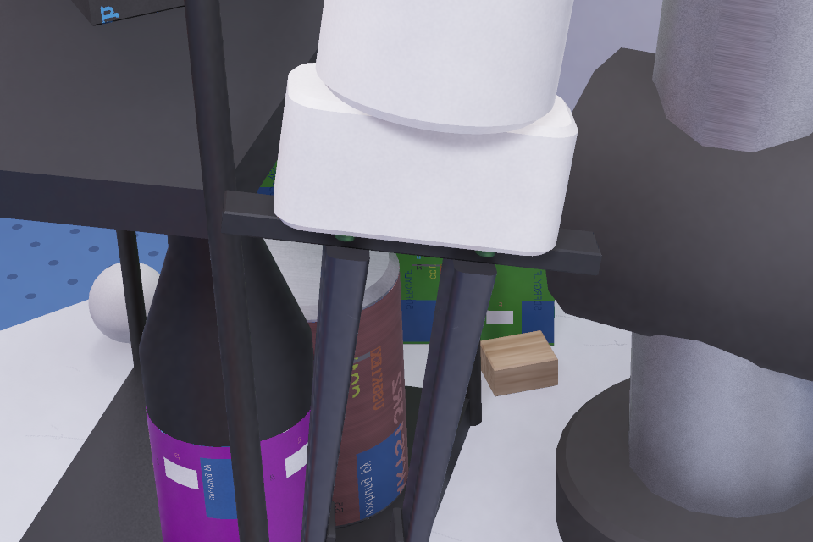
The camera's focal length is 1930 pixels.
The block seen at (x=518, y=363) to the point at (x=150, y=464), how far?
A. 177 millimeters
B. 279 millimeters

A

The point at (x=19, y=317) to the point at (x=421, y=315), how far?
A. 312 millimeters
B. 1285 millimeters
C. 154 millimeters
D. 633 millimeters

B

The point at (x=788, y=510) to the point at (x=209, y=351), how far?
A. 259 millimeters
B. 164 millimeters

A

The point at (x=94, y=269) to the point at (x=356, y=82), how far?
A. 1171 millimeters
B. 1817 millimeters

B

